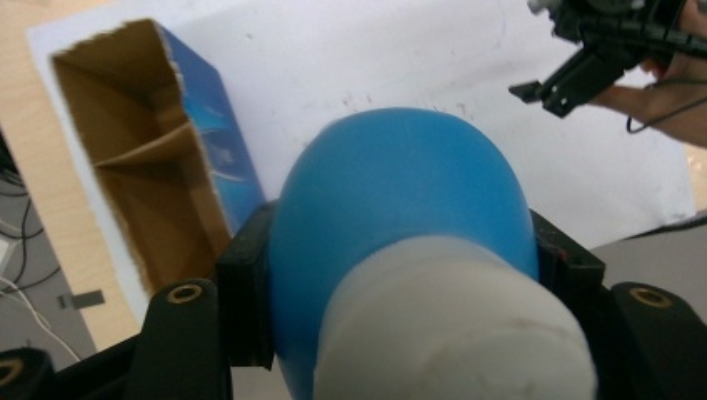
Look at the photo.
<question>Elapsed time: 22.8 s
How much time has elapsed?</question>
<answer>The elapsed time is 22.8 s.</answer>
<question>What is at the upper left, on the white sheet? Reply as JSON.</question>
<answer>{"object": "open cardboard box"}</answer>
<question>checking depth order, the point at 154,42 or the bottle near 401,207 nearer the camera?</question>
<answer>bottle near 401,207</answer>
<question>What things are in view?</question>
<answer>In view are a blue and white bottle, black gripper jaws, an open cardboard box, a white sheet, a wooden table, cables, and a hand by a black device.</answer>
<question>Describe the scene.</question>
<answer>A black gripper holds a blue object with a white top, seen close up from above. Below it is a light wooden table covered by a white sheet, with an open, divided cardboard box on the left. A person's hand and a black mechanical device are at the upper right, and cables lie on the floor at the left.</answer>
